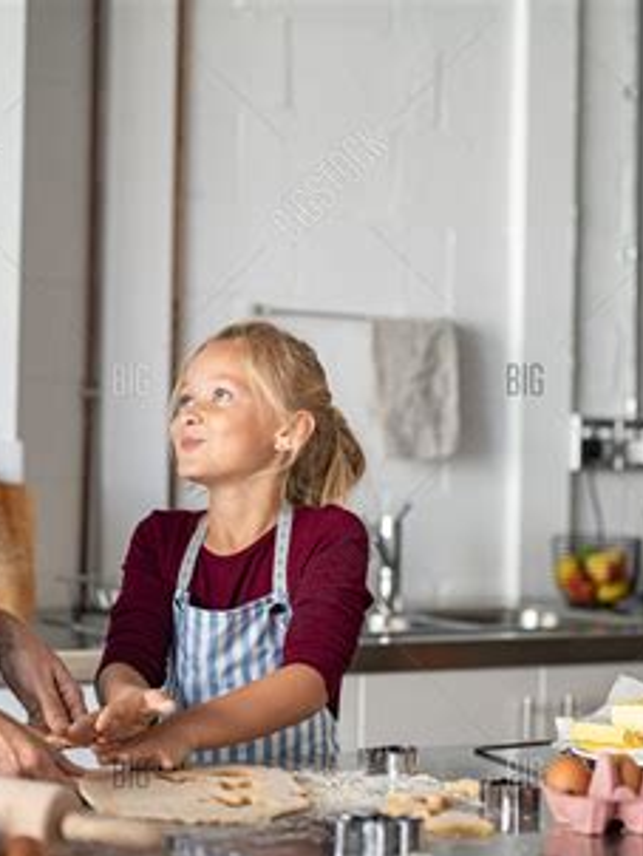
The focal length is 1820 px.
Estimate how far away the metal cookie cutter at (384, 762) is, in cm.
171.4
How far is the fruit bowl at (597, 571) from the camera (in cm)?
389.6
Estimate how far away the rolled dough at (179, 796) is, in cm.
154.1
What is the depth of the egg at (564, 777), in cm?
147.5
